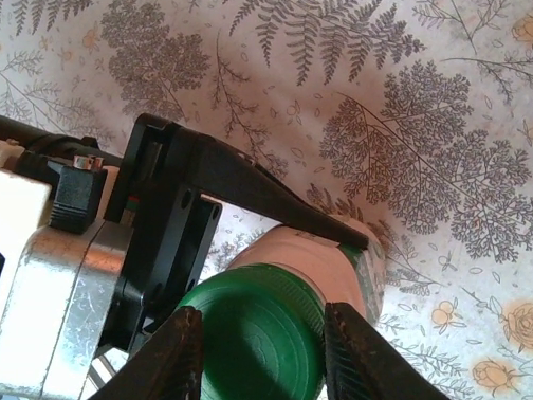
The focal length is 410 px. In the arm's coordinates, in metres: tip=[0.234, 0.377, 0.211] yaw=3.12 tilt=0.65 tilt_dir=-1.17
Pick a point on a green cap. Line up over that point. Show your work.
Green cap: at (262, 315)
Going straight down, the gripper lands at: (265, 324)
Offset right in the image ≈ -0.001 m
Offset up in the image ≈ 0.002 m
Image right, in the arm's axes = (cos(yaw), sin(yaw)) = (cos(3.12), sin(3.12)) = (-1.000, 0.022)
Image up, in the arm's axes = (-sin(yaw), cos(yaw)) = (-0.022, -1.000)
Move = offset right · image right + offset up · image up = -0.001 · (-1.000, 0.022) + 0.002 · (-0.022, -1.000) = (0.001, -0.002) m
New position = tip + move = (0.234, 0.377) + (0.001, -0.002) = (0.235, 0.375) m
Distance to move = √(0.001² + (-0.002)²) = 0.002 m
Lined up already (within 0.02 m)? 0.002 < 0.02, so yes
